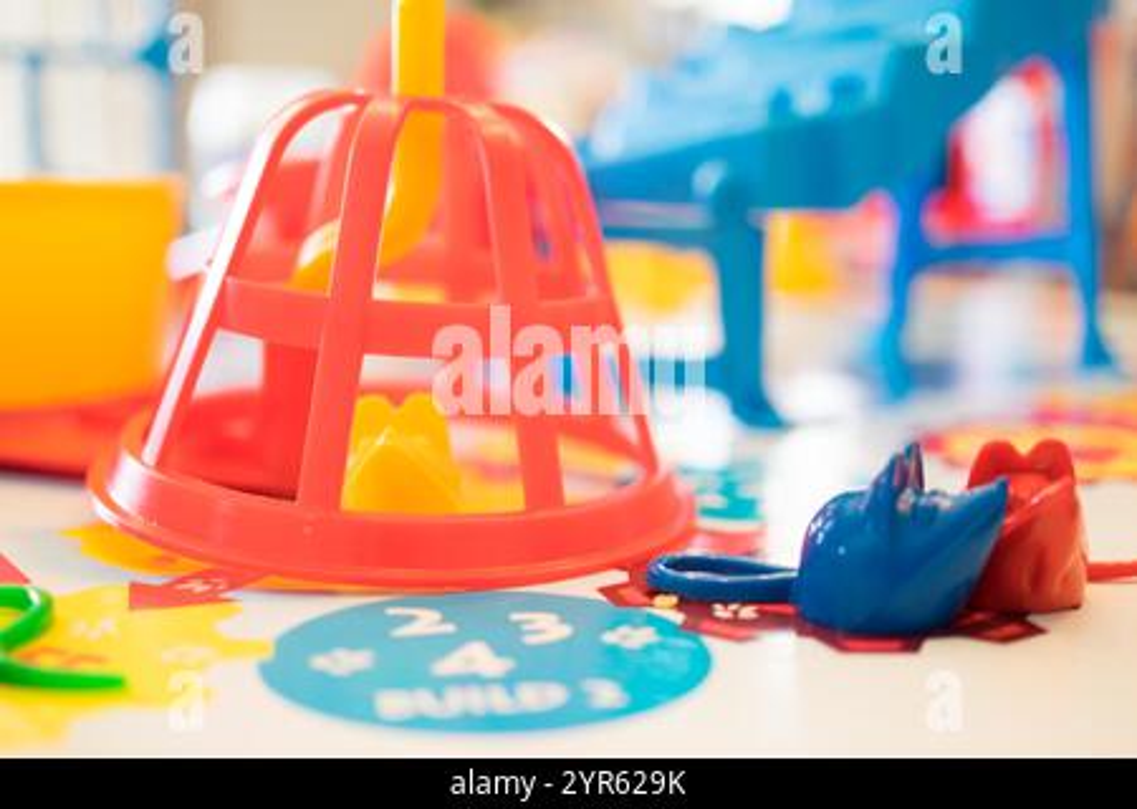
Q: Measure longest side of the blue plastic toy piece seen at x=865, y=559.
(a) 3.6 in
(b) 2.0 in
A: (b)
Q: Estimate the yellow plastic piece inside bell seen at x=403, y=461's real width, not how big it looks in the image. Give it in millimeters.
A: 18 mm
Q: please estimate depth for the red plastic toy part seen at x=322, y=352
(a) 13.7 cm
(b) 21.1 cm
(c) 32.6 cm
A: (c)
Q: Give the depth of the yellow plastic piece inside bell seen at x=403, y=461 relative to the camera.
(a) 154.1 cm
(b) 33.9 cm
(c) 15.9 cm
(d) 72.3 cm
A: (b)
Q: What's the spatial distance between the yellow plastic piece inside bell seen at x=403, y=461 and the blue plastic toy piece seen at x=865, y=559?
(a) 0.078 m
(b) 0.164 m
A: (a)
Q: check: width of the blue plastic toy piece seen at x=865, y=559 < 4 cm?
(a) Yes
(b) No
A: (a)
